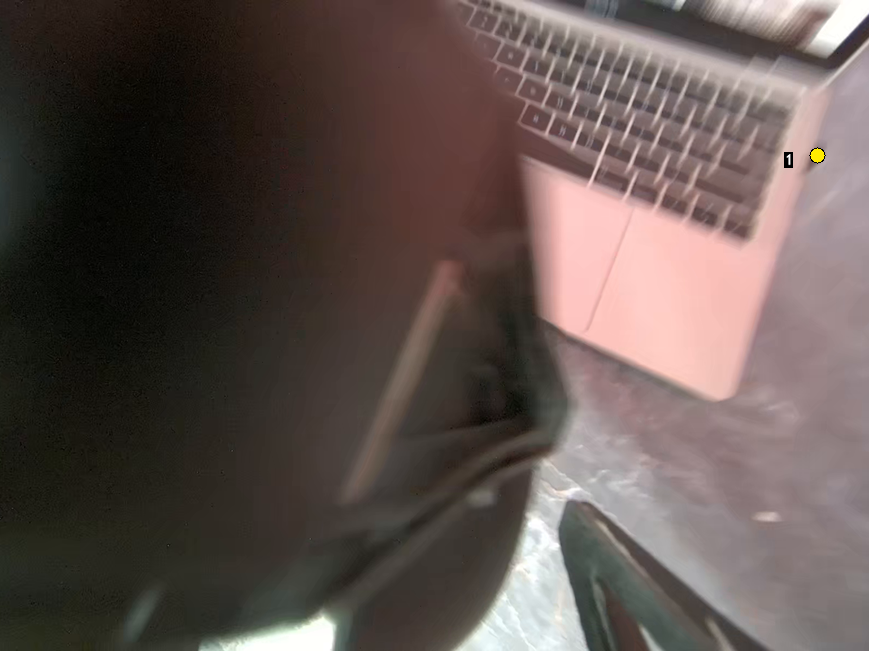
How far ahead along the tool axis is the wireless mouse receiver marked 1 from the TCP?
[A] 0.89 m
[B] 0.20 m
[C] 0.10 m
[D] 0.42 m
[B]
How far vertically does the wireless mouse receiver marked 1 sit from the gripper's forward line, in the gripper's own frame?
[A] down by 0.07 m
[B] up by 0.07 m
[B]
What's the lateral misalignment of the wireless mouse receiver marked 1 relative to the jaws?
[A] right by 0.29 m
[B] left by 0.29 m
[A]
